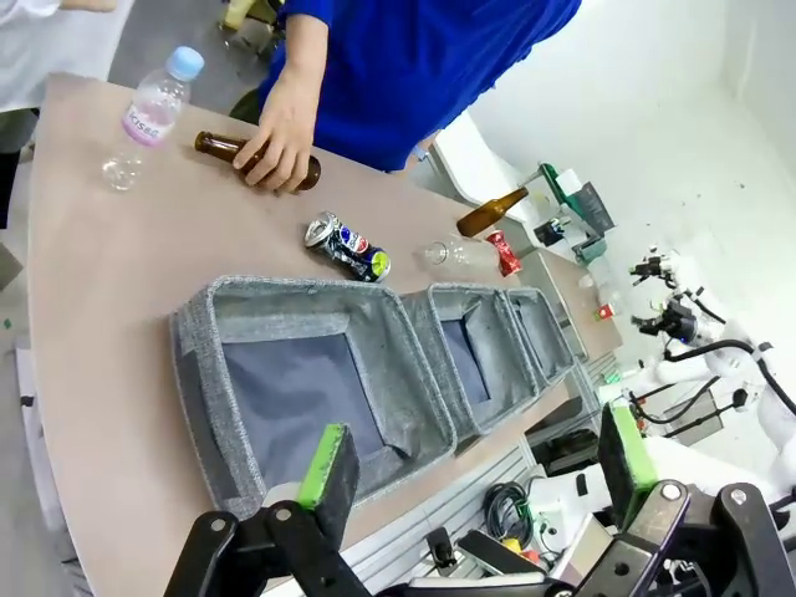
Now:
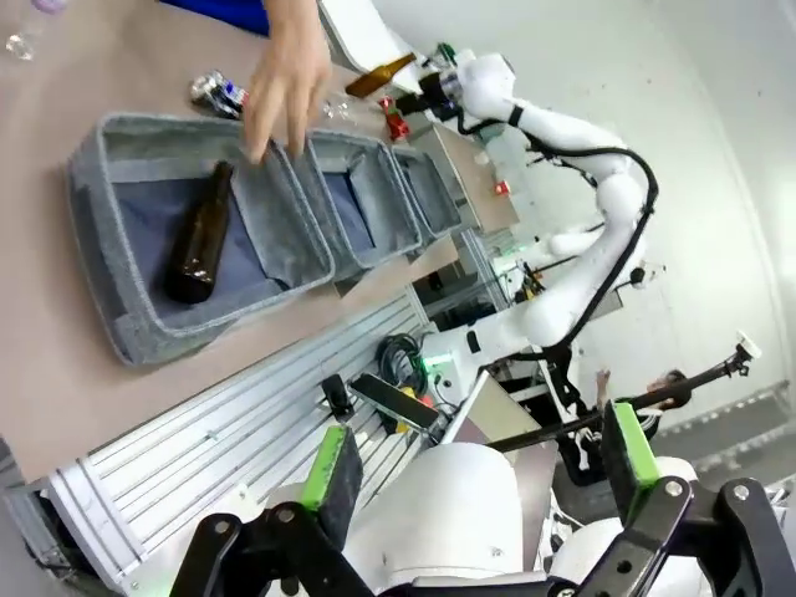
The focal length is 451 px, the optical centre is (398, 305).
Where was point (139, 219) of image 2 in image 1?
[251, 384]
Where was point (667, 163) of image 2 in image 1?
[766, 275]
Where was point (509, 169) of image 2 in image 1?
[612, 290]
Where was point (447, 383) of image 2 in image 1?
[552, 531]
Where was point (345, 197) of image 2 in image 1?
[459, 344]
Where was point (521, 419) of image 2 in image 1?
hidden
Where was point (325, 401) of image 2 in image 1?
[429, 555]
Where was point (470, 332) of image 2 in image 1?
[580, 476]
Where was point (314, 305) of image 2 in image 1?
[429, 468]
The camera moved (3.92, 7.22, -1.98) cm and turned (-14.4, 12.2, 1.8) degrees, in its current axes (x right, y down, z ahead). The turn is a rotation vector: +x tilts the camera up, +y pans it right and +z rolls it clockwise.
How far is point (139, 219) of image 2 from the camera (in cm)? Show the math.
Same point in image 1: (251, 384)
Lens distortion: too large to triangulate
Estimated depth ≈ 42.3 cm
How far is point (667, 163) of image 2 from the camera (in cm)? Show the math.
Same point in image 1: (766, 275)
Lens distortion: too large to triangulate
Estimated depth ≈ 269.0 cm
